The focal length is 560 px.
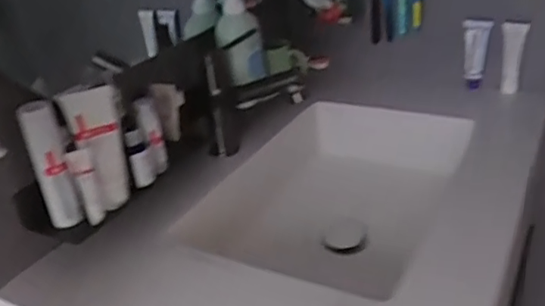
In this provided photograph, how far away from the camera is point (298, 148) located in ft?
3.71

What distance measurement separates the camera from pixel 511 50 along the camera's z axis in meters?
1.13

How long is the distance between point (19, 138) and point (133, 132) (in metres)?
0.14

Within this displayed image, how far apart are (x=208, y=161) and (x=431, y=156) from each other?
1.406ft

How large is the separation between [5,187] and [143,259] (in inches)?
7.85

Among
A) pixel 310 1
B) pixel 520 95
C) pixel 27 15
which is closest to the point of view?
pixel 310 1

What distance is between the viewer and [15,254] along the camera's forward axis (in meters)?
0.73

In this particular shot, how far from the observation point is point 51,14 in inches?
61.88

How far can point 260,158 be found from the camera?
1161 mm

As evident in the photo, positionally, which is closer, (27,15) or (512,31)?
(512,31)

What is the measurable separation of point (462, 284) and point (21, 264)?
0.97 m

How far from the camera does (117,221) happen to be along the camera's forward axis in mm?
825

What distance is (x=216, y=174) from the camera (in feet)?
3.27

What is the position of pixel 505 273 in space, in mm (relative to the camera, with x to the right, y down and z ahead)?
(563, 292, 1354)

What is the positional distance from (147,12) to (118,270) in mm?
852

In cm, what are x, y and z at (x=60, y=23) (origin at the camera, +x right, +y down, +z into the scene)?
(-59.6, -36.4, 157.8)

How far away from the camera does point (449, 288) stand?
1.28m

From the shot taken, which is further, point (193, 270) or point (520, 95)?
point (520, 95)

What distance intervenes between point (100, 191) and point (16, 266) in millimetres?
157

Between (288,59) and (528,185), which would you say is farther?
(528,185)

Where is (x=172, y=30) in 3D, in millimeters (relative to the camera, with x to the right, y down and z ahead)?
(-252, -310, 1418)

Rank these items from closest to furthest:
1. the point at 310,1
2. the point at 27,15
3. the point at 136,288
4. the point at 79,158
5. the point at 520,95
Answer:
the point at 79,158
the point at 136,288
the point at 310,1
the point at 520,95
the point at 27,15

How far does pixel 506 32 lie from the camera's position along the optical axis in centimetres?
109.2
